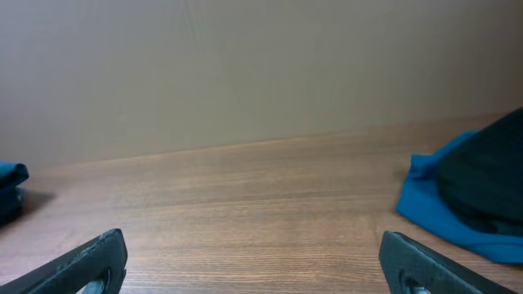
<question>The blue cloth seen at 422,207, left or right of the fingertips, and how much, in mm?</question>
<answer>right 213mm</answer>
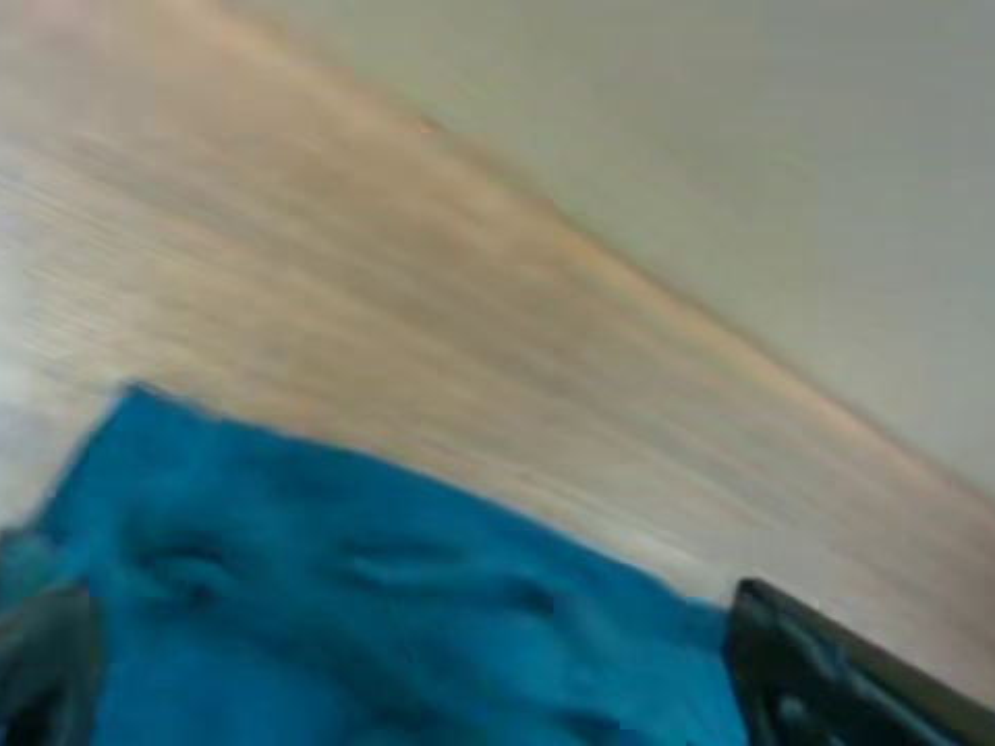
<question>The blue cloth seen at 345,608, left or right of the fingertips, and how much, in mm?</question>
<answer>left 28mm</answer>
